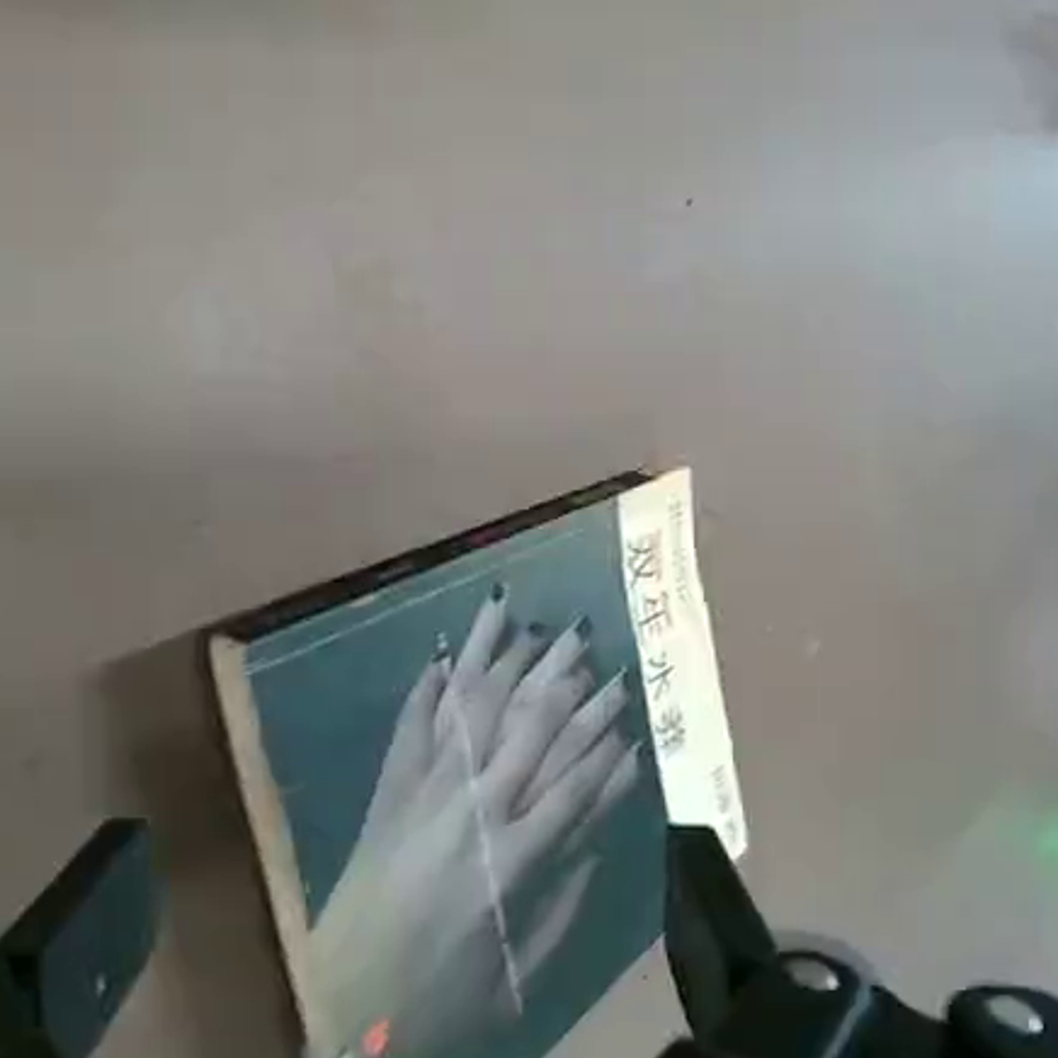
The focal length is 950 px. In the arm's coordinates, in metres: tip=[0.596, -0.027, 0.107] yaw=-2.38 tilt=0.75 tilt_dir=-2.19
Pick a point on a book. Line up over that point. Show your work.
Book: pixel (476, 768)
Where the gripper would land: (147, 739)
Error right in the image ~ 0.091 m
Error up in the image ~ -0.018 m
Image right, in the arm's axes = (cos(yaw), sin(yaw)) = (cos(-2.38), sin(-2.38)) = (-0.724, -0.690)
Image up, in the arm's axes = (-sin(yaw), cos(yaw)) = (0.690, -0.724)
Move = error right * image right + error up * image up = 0.091 * (-0.724, -0.690) + (-0.018) * (0.690, -0.724) = (-0.078, -0.050) m
New position = tip + move = (0.596, -0.027) + (-0.078, -0.050) = (0.518, -0.077) m
Length of the move = sqrt((-0.078)**2 + (-0.050)**2) = 0.093 m
Already lined up (within 0.02 m)? 0.093 >= 0.02, so no
